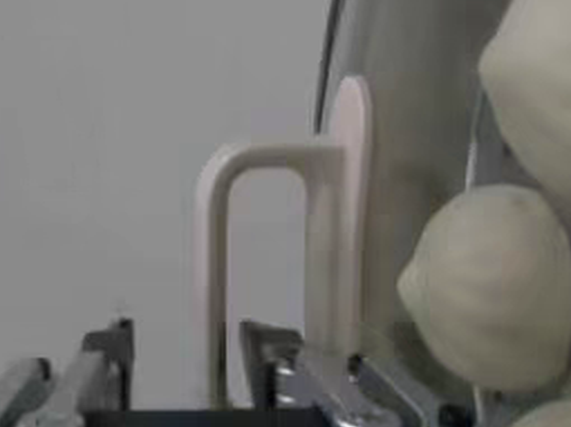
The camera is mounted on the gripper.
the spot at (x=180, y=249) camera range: 529 mm.
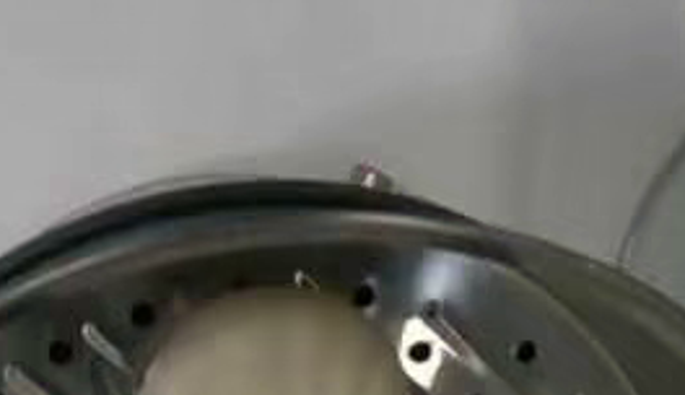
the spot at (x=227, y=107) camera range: 376 mm.
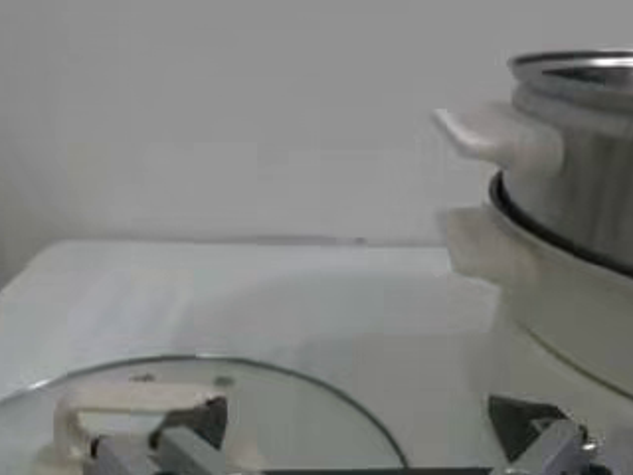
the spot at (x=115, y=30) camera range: 622 mm.
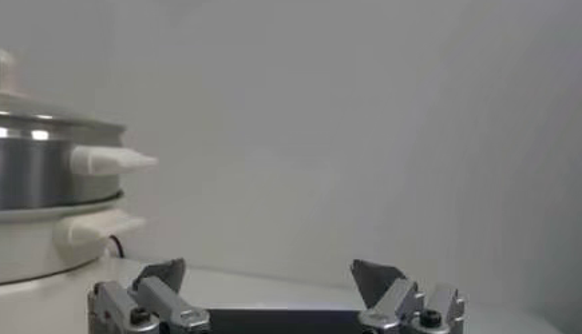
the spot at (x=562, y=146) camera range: 662 mm.
